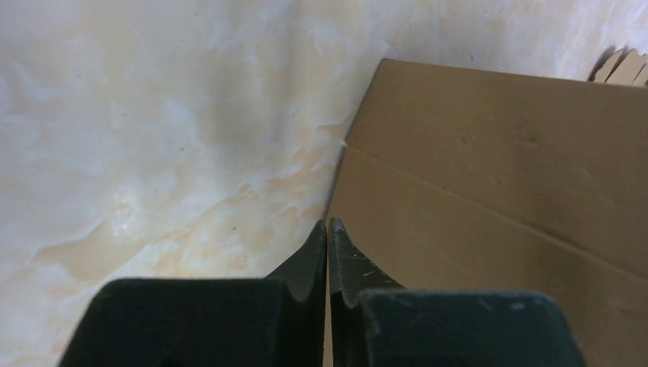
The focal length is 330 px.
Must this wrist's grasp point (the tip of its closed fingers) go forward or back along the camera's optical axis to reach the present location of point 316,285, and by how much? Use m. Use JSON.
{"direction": "back", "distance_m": 0.071}

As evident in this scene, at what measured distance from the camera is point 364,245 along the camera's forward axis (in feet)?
0.636

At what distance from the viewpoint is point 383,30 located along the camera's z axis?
0.662 ft

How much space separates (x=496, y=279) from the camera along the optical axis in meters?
0.136

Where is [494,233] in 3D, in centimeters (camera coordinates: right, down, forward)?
(7.0, 2.1, 13.9)

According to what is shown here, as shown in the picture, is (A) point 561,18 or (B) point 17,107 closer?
(B) point 17,107

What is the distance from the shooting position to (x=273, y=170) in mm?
196

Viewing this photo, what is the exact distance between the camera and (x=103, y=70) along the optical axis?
5.28 inches

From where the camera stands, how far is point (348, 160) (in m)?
0.215

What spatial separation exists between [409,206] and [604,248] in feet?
0.268

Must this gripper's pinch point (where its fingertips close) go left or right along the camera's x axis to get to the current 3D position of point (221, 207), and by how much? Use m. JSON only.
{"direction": "left", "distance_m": 0.061}

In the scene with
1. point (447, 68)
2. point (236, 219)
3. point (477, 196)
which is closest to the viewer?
point (477, 196)

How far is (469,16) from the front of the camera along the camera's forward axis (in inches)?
9.40

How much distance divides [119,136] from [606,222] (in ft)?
0.640

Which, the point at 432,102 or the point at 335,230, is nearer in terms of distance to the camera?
the point at 335,230

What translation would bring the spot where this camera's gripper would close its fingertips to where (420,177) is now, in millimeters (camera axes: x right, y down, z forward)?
(47, -22, 22)

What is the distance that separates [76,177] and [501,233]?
0.604 feet

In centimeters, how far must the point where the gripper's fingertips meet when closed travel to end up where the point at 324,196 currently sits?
7.7

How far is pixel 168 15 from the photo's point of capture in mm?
139

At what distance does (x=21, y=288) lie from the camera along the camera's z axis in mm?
147

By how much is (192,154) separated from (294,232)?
0.087m

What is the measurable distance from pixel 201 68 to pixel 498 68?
24.5cm

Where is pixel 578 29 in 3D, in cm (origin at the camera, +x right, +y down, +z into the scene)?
(25.2, -15.6, 33.0)

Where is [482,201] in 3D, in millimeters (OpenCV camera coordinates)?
(68, 8, 145)

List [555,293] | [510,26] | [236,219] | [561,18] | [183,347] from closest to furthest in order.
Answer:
[183,347]
[555,293]
[236,219]
[510,26]
[561,18]

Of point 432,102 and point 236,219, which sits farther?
point 236,219

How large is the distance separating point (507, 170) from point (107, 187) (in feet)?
0.585
